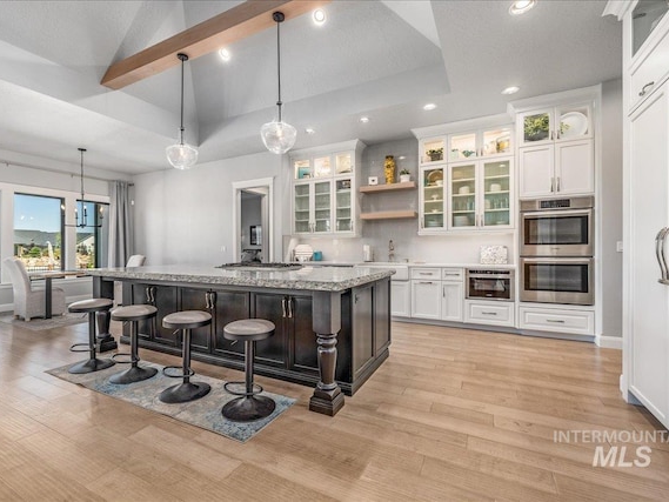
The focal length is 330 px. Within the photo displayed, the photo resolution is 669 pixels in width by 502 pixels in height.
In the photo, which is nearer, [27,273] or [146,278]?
[146,278]

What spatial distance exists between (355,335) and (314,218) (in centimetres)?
349

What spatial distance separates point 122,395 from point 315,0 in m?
3.57

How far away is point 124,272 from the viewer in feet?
10.5

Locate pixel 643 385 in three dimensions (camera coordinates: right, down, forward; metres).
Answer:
(1.97, 0.86, 2.17)

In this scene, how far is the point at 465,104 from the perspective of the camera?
4.10 metres

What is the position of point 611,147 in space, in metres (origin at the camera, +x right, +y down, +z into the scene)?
(3.06, -1.14, 3.74)

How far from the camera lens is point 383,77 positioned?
4.13m

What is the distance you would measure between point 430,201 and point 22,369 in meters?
5.13

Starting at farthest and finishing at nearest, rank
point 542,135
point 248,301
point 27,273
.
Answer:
1. point 27,273
2. point 542,135
3. point 248,301

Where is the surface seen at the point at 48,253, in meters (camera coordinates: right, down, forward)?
(-5.86, 0.05, 6.48)

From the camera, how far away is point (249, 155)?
6.16 metres

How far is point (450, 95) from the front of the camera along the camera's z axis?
151 inches

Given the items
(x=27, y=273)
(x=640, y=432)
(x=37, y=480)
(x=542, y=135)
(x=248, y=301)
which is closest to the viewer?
(x=37, y=480)

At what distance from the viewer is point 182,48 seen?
3413mm

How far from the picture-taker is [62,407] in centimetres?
223

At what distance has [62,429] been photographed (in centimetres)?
195

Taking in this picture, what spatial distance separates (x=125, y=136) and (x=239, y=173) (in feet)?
6.33

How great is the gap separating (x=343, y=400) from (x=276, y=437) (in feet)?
1.96

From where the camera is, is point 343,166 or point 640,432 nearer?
point 640,432

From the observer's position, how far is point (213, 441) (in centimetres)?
187

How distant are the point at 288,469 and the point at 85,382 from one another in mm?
2067

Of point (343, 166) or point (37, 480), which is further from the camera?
point (343, 166)
